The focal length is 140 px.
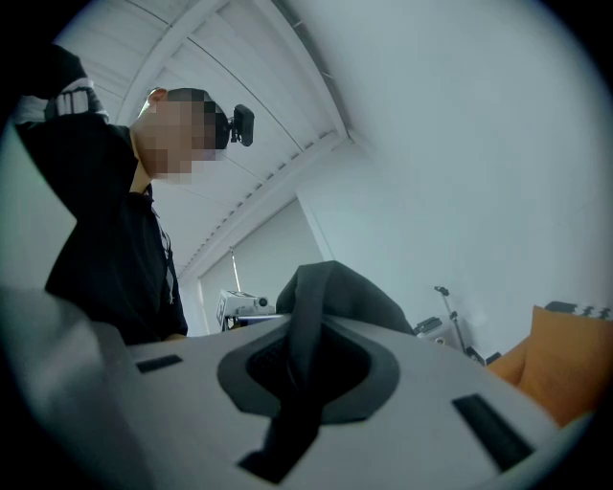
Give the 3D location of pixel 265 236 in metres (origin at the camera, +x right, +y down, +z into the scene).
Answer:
(-0.663, -0.101, 2.124)

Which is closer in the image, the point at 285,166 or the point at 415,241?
the point at 415,241

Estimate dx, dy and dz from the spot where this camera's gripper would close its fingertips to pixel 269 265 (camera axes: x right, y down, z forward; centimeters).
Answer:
(-56.2, 25.9, 188.8)

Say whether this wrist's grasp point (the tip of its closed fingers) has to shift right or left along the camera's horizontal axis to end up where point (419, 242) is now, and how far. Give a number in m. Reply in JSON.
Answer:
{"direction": "right", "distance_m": 0.921}

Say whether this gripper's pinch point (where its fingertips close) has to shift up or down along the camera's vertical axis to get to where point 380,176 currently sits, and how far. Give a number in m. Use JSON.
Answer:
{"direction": "up", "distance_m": 0.726}

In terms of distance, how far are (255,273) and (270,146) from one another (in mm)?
1756

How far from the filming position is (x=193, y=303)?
2.876 m

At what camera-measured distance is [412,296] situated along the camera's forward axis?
1.009 meters

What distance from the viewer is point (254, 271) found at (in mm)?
2129

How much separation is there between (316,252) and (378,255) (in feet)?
2.304

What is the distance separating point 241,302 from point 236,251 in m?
2.504

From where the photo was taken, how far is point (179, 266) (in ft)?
9.504

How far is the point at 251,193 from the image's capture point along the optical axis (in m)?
2.056

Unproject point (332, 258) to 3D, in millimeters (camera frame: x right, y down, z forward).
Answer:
(224, 150, 1398)

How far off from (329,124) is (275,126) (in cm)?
67.3

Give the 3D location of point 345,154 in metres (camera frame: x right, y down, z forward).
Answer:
(0.417, -1.053, 1.532)

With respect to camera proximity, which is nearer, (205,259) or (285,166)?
(285,166)

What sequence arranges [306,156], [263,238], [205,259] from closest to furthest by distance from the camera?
[306,156], [263,238], [205,259]

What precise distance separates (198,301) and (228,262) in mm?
1507

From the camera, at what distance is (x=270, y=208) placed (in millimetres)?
2071

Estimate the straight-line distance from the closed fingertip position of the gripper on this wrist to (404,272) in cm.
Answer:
126.7

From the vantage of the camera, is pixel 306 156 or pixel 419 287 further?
pixel 306 156

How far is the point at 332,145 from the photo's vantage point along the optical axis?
1.572 metres

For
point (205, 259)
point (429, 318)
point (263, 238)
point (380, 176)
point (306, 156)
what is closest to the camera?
point (429, 318)

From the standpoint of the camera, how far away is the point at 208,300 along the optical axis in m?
2.735

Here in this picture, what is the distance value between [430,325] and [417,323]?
0.141 m

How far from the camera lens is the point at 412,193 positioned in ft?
3.399
